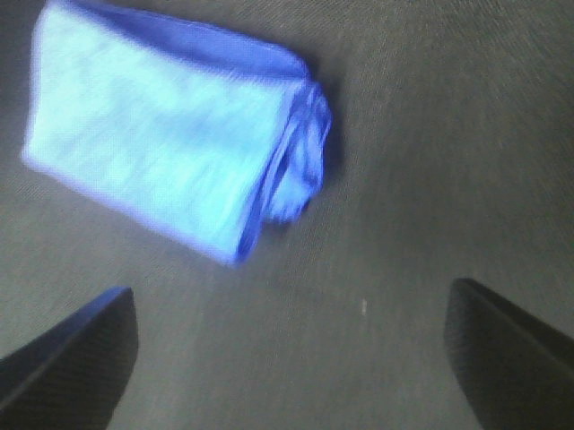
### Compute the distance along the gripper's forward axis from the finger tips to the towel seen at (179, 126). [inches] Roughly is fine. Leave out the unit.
5

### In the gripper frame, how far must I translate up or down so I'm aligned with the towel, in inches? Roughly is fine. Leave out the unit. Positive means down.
-1

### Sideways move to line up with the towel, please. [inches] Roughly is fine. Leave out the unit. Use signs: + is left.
2

